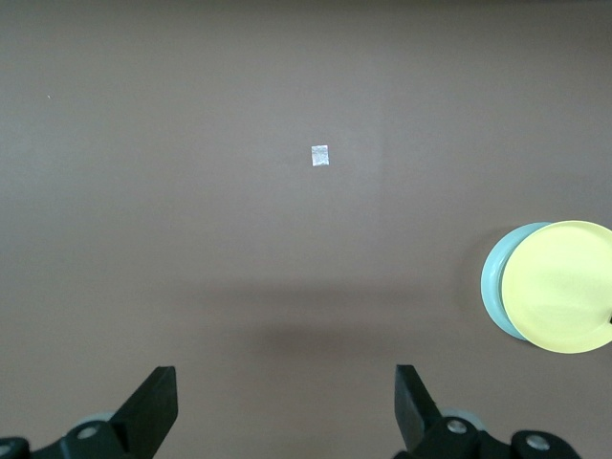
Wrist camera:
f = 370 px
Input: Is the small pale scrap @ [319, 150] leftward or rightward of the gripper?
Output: right
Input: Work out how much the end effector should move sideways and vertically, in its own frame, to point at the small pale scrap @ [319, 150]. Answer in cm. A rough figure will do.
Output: 3 cm to the right / 15 cm up
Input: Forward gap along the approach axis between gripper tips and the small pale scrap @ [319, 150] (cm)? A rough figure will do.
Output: 40 cm
